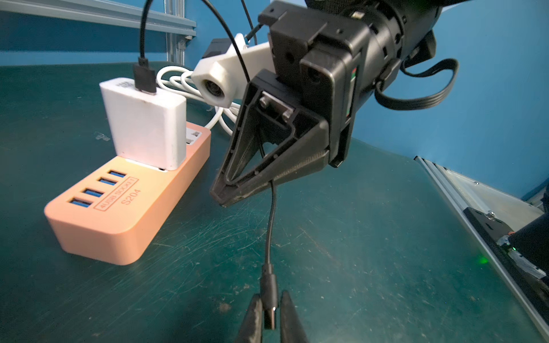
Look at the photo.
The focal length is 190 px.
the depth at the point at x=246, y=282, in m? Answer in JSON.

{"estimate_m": 0.137}

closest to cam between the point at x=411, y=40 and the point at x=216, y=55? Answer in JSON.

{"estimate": "point at x=411, y=40"}

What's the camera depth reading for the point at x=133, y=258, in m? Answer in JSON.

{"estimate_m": 0.123}

